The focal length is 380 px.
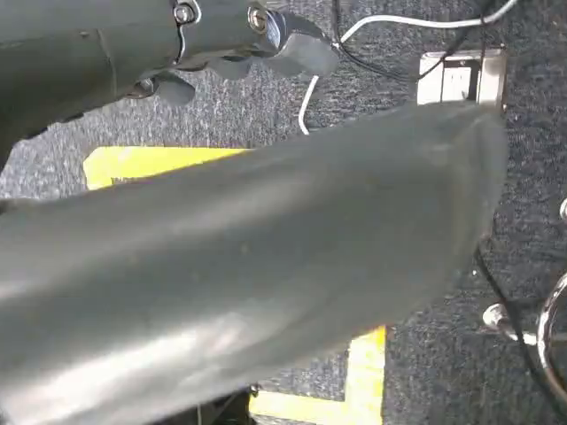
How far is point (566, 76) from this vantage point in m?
0.252

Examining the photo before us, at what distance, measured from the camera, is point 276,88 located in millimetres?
289

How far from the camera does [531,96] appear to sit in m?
0.258

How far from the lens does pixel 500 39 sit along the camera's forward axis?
0.258m
